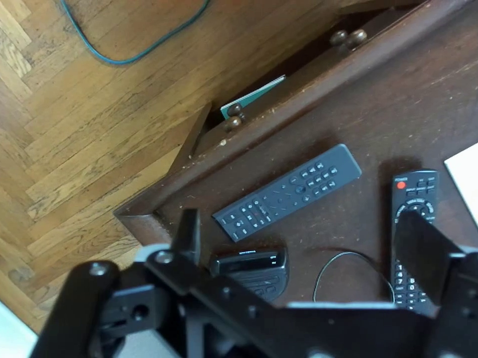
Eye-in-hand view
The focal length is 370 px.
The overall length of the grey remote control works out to 6.7 in.
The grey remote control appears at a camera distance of 16.2 in.
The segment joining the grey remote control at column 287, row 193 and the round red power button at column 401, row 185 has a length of 4.9 in.
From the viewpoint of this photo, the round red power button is 15.7 in away.
